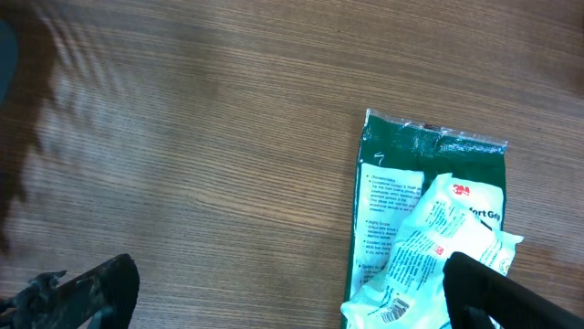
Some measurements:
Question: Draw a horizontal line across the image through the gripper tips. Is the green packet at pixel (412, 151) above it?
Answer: yes

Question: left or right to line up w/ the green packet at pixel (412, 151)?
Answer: right

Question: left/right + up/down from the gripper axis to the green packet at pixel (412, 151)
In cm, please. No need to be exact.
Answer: right: 10; down: 3

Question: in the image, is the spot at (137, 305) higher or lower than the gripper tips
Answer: lower

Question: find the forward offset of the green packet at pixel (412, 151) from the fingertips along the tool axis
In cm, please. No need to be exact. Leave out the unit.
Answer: 16

